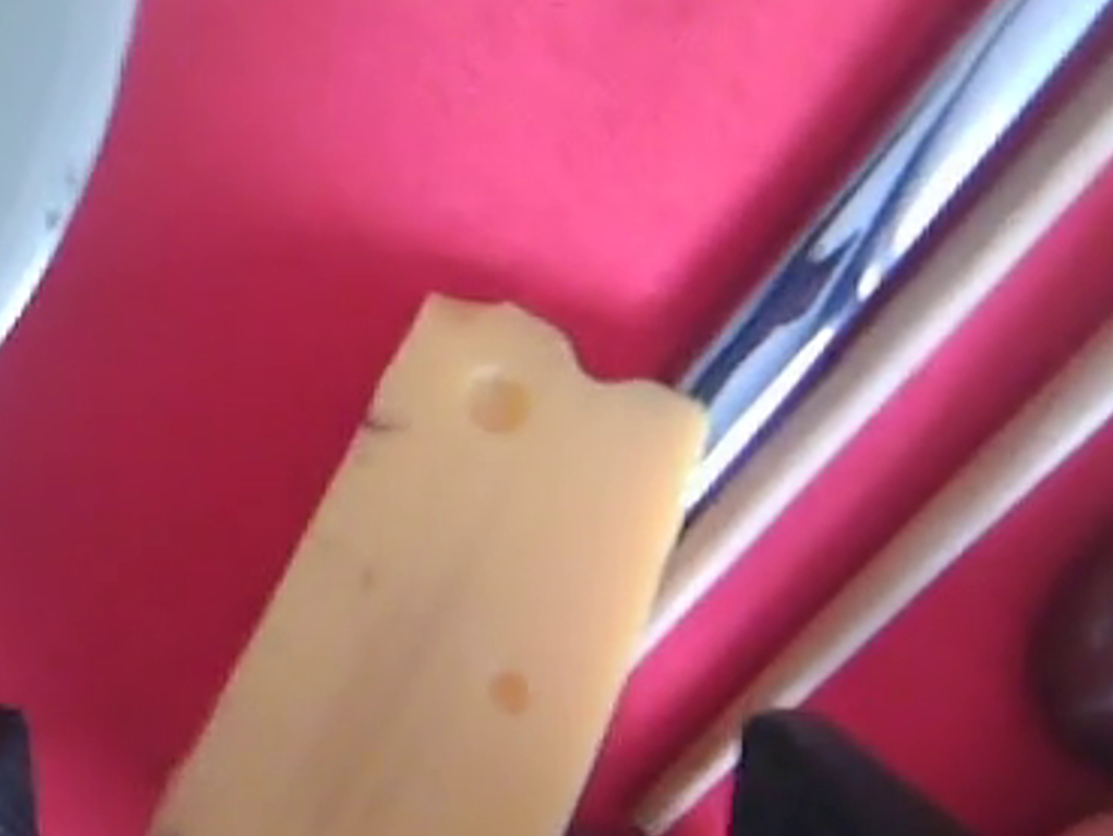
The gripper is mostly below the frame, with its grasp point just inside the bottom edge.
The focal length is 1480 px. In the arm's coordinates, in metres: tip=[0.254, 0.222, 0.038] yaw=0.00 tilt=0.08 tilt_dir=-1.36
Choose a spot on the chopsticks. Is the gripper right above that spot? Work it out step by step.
Chopsticks: at (1048, 203)
Going straight down, the gripper lands at: (388, 687)
Gap right in the image ≈ 0.066 m
Gap up in the image ≈ 0.038 m
Image right, in the arm's axes = (cos(yaw), sin(yaw)) = (cos(0.00), sin(0.00)) = (1.000, 0.000)
Image up, in the arm's axes = (-sin(yaw), cos(yaw)) = (0.000, 1.000)
Move = gap right · image right + gap up · image up = 0.066 · (1.000, 0.000) + 0.038 · (0.000, 1.000) = (0.066, 0.038) m
Goal = tip + move = (0.254, 0.222) + (0.066, 0.038) = (0.320, 0.260) m
Length of the move = √(0.066² + 0.038²) = 0.076 m
Lined up (within 0.02 m)? 0.076 ≥ 0.02, so no
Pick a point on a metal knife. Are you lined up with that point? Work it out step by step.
Metal knife: at (837, 252)
Going straight down, the gripper lands at: (388, 687)
Gap right in the image ≈ 0.046 m
Gap up in the image ≈ 0.032 m
Image right, in the arm's axes = (cos(yaw), sin(yaw)) = (cos(0.00), sin(0.00)) = (1.000, 0.000)
Image up, in the arm's axes = (-sin(yaw), cos(yaw)) = (0.000, 1.000)
Move = gap right · image right + gap up · image up = 0.046 · (1.000, 0.000) + 0.032 · (0.000, 1.000) = (0.046, 0.032) m
Goal = tip + move = (0.254, 0.222) + (0.046, 0.032) = (0.300, 0.254) m
Length of the move = √(0.046² + 0.032²) = 0.056 m
Lined up (within 0.02 m)? 0.056 ≥ 0.02, so no
